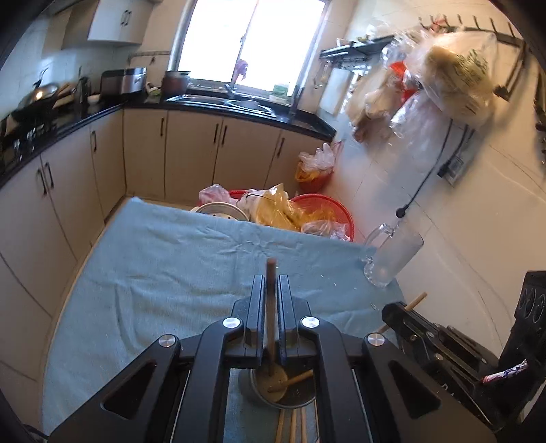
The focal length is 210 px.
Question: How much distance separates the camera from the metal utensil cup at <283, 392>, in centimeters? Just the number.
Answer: 16.0

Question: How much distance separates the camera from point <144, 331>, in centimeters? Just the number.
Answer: 23.8

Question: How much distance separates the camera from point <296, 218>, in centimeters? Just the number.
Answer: 84.3

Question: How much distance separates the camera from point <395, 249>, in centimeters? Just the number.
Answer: 39.9

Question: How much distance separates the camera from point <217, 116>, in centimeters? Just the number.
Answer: 112.2

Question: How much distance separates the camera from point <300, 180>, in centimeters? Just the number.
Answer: 119.7

